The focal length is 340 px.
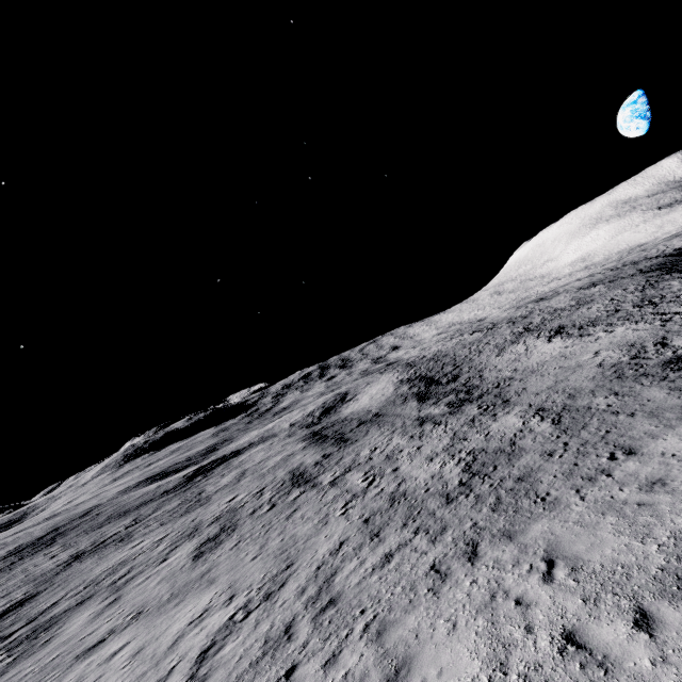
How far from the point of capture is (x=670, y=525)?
22.5ft

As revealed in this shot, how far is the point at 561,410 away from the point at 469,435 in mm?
5130

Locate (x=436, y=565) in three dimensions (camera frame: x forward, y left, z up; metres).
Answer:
(9.13, -2.55, -6.01)

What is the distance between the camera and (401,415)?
36.7 metres

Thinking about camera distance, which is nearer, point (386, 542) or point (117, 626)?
point (386, 542)

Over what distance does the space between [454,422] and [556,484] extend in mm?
14346

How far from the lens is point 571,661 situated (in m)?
4.89

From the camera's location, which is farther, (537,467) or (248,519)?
(248,519)

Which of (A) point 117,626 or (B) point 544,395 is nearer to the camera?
(A) point 117,626

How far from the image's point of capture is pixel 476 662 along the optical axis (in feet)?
18.3

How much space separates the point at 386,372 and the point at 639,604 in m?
70.0

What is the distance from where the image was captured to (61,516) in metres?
65.8

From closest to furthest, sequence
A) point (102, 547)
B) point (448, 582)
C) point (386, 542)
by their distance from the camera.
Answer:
point (448, 582) < point (386, 542) < point (102, 547)

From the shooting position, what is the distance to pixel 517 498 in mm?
11086

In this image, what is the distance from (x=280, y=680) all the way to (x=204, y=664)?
11.5 feet

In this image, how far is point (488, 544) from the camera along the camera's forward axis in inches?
359

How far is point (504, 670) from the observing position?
521 centimetres

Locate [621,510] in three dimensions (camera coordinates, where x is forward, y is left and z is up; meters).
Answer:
(8.09, -6.66, -4.03)

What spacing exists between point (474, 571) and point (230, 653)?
694 centimetres

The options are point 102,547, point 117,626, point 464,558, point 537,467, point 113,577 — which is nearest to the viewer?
point 464,558

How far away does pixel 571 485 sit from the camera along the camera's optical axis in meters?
10.5

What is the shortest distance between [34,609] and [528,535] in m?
30.9

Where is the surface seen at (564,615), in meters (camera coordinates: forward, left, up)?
(5.75, -3.77, -4.63)
